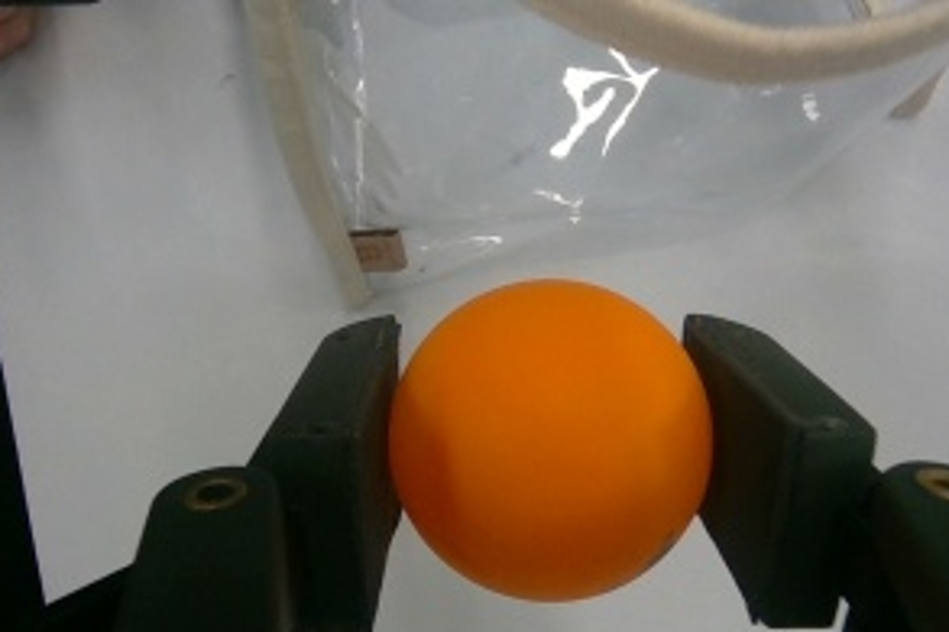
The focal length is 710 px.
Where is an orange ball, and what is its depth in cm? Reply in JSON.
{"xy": [548, 439], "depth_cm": 8.7}
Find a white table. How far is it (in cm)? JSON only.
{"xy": [940, 293], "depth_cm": 27.1}
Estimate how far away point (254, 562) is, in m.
0.064
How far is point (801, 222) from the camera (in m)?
0.279
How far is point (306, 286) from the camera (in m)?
0.299
